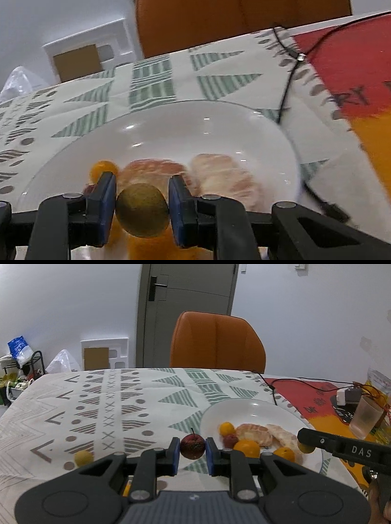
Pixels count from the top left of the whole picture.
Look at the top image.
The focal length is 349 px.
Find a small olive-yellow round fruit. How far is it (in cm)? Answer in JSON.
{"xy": [142, 211], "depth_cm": 11.6}
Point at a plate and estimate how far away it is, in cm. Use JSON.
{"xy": [181, 116], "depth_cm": 29.9}
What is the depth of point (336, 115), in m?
0.256
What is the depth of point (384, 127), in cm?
24.7
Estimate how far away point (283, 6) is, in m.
0.718
